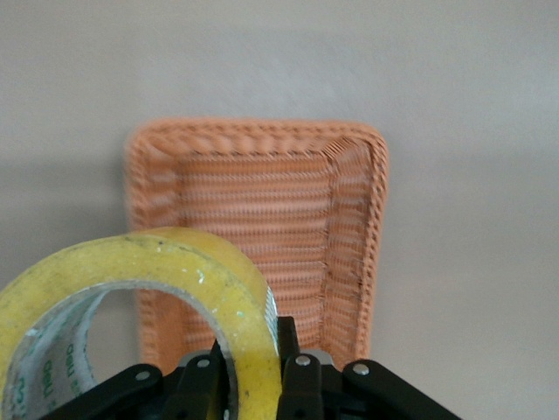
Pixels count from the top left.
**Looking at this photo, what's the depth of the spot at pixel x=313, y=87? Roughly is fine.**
36 cm

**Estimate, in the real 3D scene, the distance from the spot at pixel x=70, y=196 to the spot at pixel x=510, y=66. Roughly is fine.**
51 cm

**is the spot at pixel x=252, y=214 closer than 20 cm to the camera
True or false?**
False

